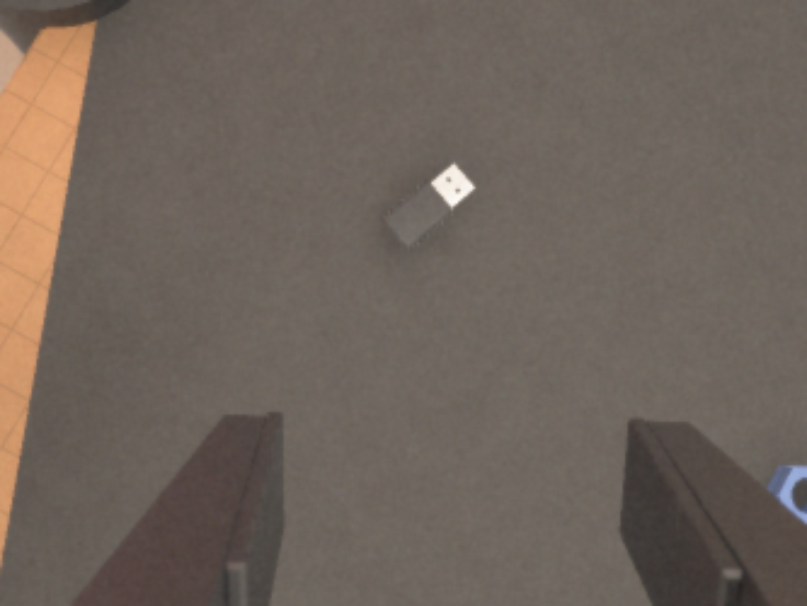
Prompt: Move the jaws to point at the point at (287, 103): how far each way in centimeters? A rough figure will do.
Response: left 5 centimetres, then up 2 centimetres

Prompt: The point at (175, 466) sits on which side of the fingers, left or right?
Response: left

Prompt: In the direction the fingers point, how far is the plug ahead of the jaws in centimeters? A rough figure will do.
Response: 23 centimetres

